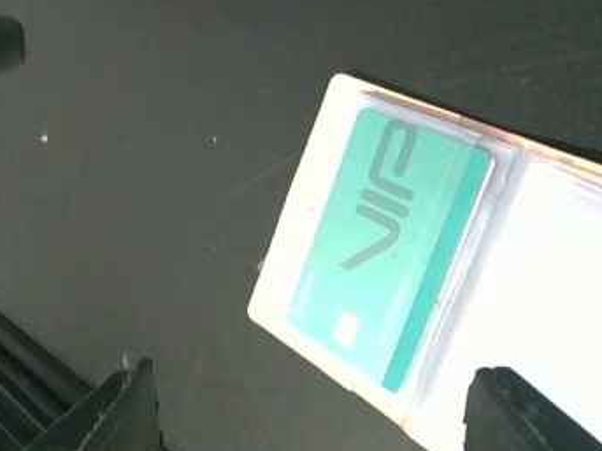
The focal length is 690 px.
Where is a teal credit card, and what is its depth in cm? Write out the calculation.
Location: (408, 185)
Edges: (337, 356), (429, 130)
Apparent size = √((429 − 337)² + (356 − 130)²) = 244 px
True size ≈ 8.6 cm
Distance from the camera = focal length × true size / apparent size = 690 × 8.6 / 244 = 24.3 cm
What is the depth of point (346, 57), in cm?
27.1
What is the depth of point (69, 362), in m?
0.371
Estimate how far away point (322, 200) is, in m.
0.262
